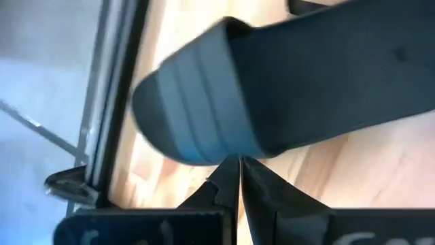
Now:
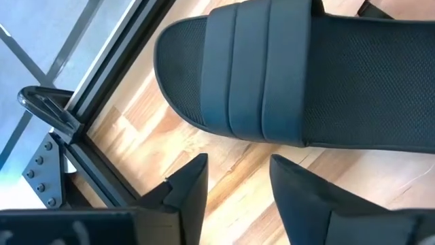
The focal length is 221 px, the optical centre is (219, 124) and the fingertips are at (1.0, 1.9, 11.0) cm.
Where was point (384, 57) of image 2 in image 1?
[318, 50]
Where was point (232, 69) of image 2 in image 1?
[188, 109]
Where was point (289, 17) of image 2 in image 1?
[212, 52]
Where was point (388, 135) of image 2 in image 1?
[348, 116]
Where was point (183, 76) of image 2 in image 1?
[161, 124]
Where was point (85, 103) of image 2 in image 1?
[96, 173]
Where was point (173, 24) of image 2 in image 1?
[140, 82]
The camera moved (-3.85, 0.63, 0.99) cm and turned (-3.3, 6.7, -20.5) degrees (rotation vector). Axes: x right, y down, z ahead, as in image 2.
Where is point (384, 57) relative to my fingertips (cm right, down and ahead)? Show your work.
Same point in image 1: (318, 50)
Lens distortion: small
Corrected for the turn = (318, 50) rotated by (3.3, -6.7, 20.5) degrees = (311, 74)
Disparity in x = 311 − 384 = -73 px
Pixels from centre = 311 − 219 = 92 px
Depth = (focal length × move right − pixels from centre × move ahead) / disparity = (221 × (-3.85) − 92 × 0.99) / (-73) = (-850.85 − 91.08) / (-73) = -941.93 / (-73) = 12.9 cm
Right of the camera ≈ 9.8 cm
Down from the camera ≈ -4.0 cm
Offset = (right, down, depth) − fingertips = (9.8, -4.0, 12.9) − (1.0, 1.9, 11.0) = (8.8, -5.9, 1.9) cm
Would closing now pinch that exact spot? no
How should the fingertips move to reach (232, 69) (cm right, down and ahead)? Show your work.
Same point in image 1: (188, 109)
Lens distortion: small
Corrected for the turn = (188, 109) rotated by (3.3, -6.7, 20.5) degrees = (171, 81)
Disparity in x = 171 − 232 = -61 px
Pixels from centre = 171 − 219 = -48 px
Depth = (focal length × move right − pixels from centre × move ahead) / disparity = (221 × (-3.85) − (-48) × 0.99) / (-61) = (-850.85 − (-47.52)) / (-61) = -803.33 / (-61) = 13.2 cm
Right of the camera = (x − centre x) × depth / focal length = (232 − 219) × 13.2 / 221 = 0.8 cm
Down from the camera = (y − centre y) × depth / focal length = (69 − 124) × 13.2 / 221 = -3.3 cm
Offset = (right, down, depth) − fingertips = (0.8, -3.3, 13.2) − (1.0, 1.9, 11.0) = (-0.2, -5.2, 2.2) cm
Would closing now pinch that exact spot? no
